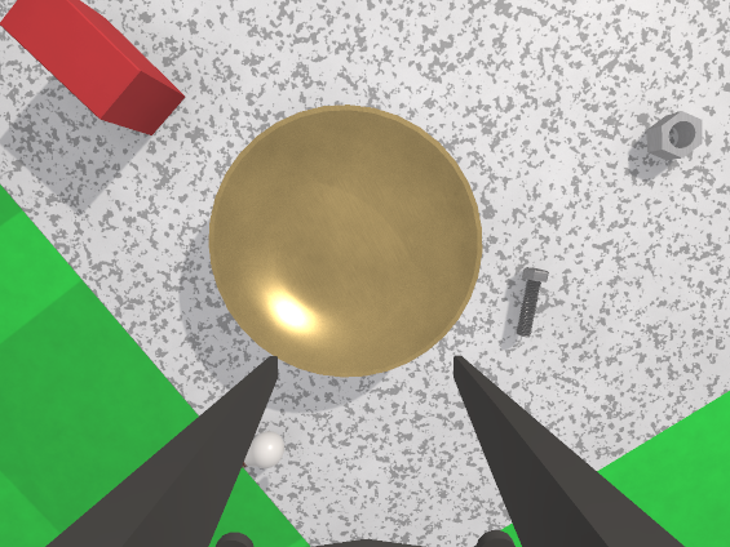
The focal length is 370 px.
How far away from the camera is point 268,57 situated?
0.244 metres

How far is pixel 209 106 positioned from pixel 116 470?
129.3 centimetres

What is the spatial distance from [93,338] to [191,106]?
42.43 inches

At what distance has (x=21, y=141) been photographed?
0.257m

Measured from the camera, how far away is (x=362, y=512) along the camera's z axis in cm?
30.4

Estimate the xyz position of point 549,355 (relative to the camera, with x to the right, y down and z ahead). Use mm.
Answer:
(138, 61, 277)

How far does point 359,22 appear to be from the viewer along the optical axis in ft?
0.782

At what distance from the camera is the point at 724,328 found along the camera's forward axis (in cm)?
27.0

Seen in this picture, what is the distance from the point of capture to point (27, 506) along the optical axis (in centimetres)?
116.6

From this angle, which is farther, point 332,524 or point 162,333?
point 332,524

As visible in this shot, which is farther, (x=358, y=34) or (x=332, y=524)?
(x=332, y=524)

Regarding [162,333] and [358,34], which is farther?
[162,333]

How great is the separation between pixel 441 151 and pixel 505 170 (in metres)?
0.065

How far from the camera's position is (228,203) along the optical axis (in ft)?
0.754

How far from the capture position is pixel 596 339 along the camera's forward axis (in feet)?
0.898

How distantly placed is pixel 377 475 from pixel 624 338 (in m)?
0.214

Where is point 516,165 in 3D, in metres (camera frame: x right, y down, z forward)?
(0.104, -0.075, 0.252)
